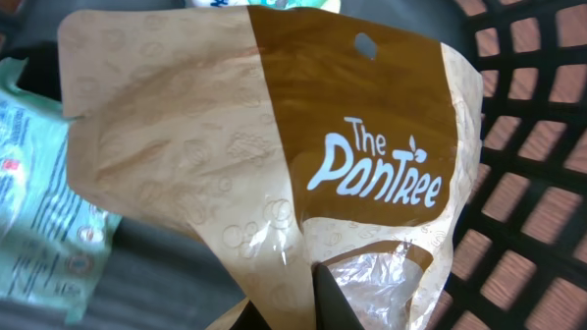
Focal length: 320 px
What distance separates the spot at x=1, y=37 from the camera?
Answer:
13.4 centimetres
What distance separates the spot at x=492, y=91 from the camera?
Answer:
19.7 centimetres
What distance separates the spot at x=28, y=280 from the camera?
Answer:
16.3 centimetres
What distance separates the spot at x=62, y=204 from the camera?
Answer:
15.5 centimetres
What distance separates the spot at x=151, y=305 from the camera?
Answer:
20.2 centimetres
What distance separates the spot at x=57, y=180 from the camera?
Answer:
14.9 centimetres
